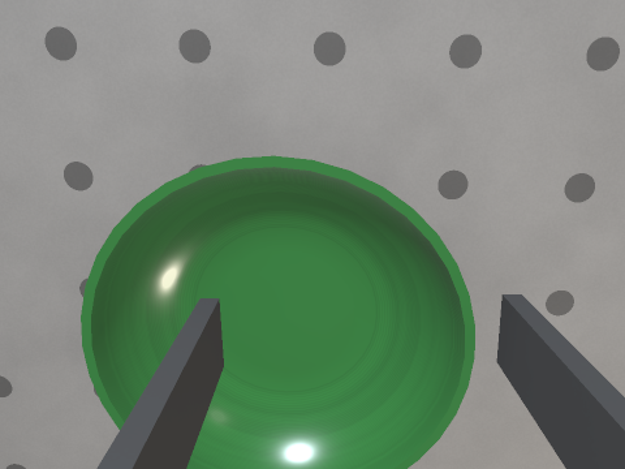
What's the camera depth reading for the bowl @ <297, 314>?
0.181 m.
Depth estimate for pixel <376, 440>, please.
0.177 m.
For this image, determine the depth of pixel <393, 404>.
0.178 m.
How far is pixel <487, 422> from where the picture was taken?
0.196 m.
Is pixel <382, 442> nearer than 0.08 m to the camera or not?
No.
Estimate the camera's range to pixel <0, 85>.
0.166 m.
